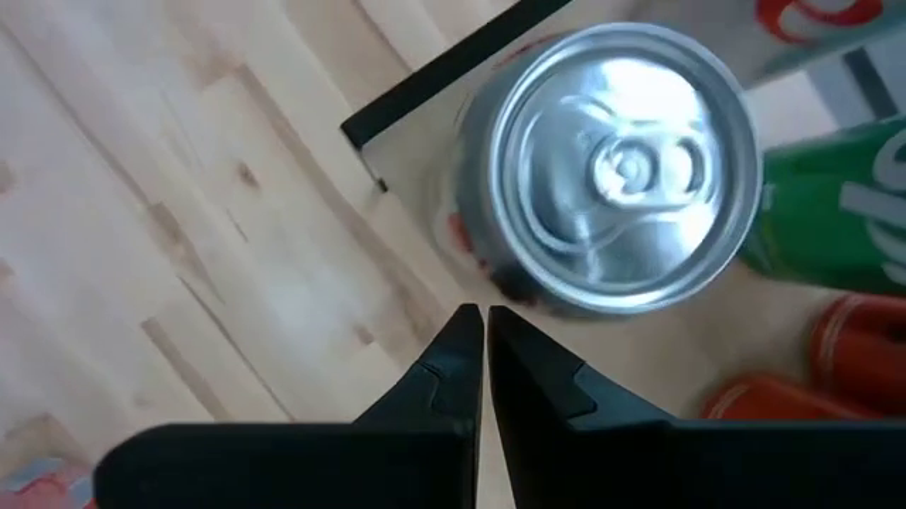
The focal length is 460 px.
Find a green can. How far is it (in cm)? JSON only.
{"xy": [826, 241], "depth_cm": 16.6}
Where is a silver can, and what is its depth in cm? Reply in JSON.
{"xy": [609, 177], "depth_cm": 8.8}
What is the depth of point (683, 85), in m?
0.090
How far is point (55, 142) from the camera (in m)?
0.320
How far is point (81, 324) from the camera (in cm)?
32.6
